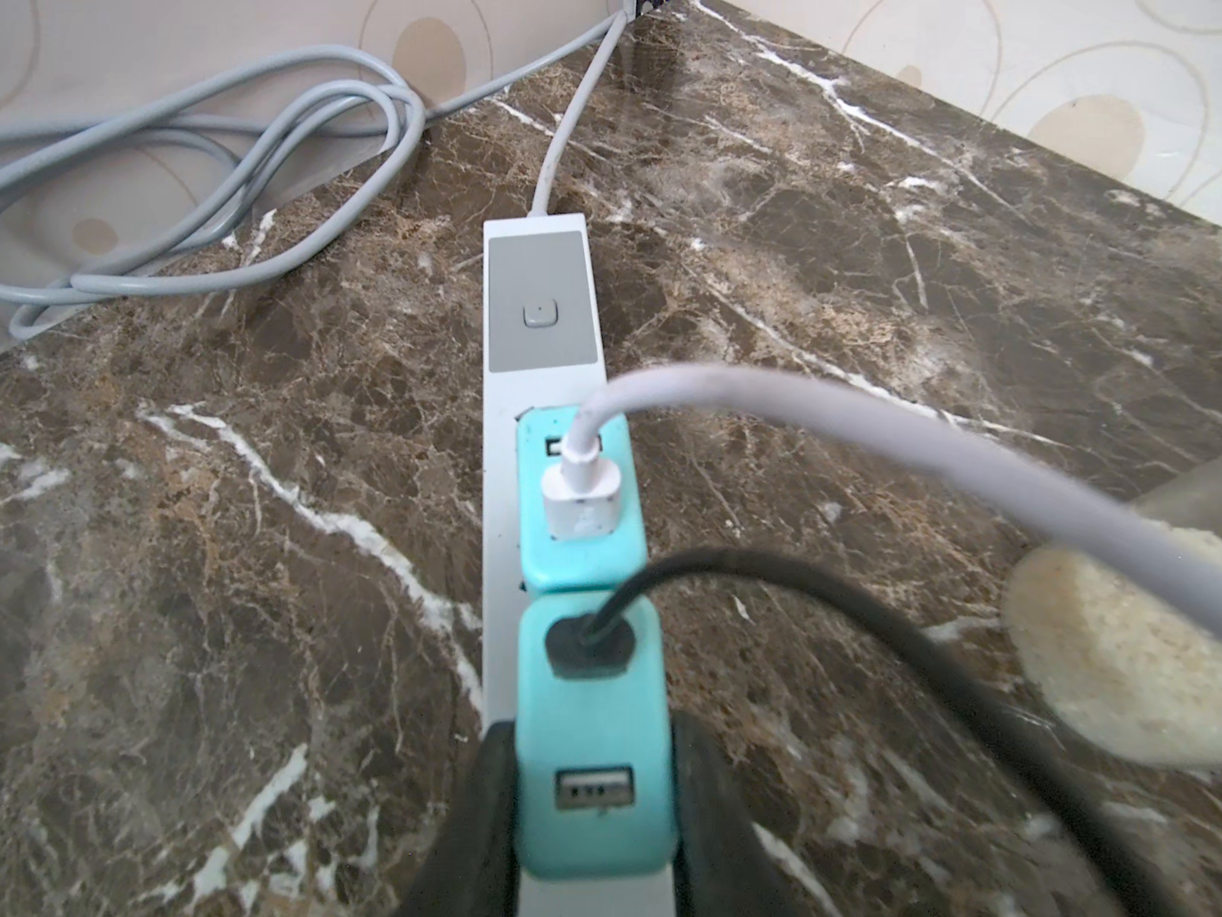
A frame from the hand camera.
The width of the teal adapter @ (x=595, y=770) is 25 millimetres.
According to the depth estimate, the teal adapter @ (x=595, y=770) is 81 millimetres from the camera.
